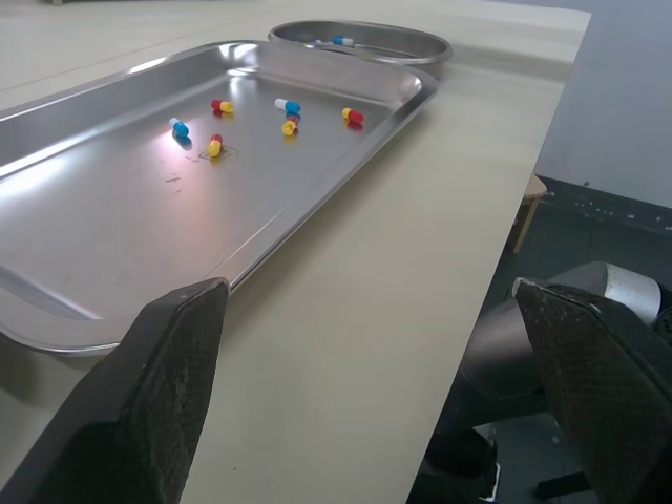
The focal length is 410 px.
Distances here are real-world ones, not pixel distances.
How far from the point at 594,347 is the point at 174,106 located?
328 mm

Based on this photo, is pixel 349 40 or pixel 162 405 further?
pixel 349 40

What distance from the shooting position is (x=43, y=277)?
0.17 m

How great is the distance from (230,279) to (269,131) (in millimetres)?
172

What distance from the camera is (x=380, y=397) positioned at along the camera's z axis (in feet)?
0.44

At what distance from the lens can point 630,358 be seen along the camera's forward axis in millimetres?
65

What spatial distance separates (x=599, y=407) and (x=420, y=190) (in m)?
0.17

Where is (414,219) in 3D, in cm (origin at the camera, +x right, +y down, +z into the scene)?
(3.8, -1.6, 21.2)

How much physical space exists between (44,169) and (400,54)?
1.112 ft

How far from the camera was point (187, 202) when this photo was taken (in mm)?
220

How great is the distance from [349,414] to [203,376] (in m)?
0.06

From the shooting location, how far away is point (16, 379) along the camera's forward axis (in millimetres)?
132

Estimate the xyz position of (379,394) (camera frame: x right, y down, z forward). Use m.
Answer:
(0.013, 0.047, 0.136)

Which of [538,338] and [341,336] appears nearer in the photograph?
[538,338]

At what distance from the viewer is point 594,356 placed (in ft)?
0.24

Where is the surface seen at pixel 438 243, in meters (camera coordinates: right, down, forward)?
(0.047, -0.004, 0.199)

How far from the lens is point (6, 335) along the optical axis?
4.68 inches

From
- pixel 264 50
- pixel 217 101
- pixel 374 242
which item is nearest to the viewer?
pixel 374 242

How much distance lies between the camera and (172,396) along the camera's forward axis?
69 millimetres

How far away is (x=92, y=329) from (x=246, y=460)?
61 mm

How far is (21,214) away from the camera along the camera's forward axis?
0.20 metres

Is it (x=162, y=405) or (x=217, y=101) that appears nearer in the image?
(x=162, y=405)

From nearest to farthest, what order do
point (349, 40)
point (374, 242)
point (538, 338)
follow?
point (538, 338) → point (374, 242) → point (349, 40)
